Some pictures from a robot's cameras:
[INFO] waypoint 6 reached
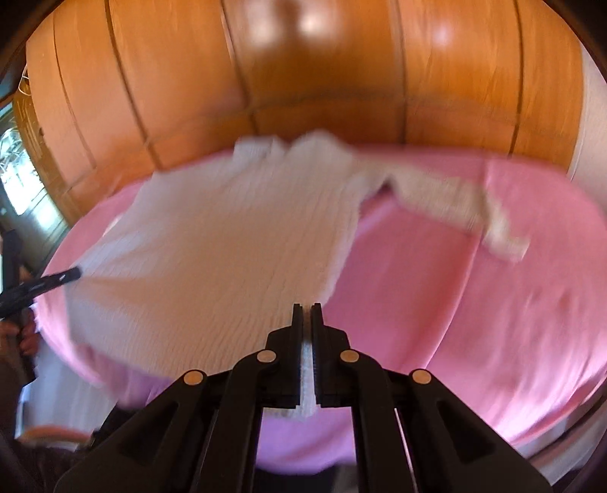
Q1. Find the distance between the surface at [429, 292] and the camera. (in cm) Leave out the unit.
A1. 24.5

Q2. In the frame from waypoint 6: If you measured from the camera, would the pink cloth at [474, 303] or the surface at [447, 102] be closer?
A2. pink cloth at [474, 303]

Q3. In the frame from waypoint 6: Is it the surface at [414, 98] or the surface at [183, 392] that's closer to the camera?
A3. surface at [183, 392]

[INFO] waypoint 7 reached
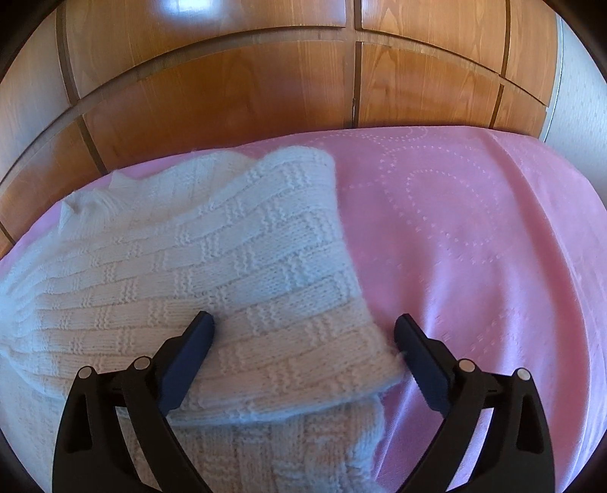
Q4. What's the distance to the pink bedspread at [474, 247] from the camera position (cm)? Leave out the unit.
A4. 13.7

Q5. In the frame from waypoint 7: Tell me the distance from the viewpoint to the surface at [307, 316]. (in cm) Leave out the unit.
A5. 10.6

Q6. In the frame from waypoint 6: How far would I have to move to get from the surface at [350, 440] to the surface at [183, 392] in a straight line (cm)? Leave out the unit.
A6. 19.1

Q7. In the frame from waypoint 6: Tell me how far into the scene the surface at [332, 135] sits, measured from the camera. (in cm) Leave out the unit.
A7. 56.4

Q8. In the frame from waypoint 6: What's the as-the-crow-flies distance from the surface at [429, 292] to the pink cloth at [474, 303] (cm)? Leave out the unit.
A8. 6.3

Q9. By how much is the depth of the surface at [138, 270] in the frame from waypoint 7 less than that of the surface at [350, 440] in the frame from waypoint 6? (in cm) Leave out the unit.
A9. 4.1

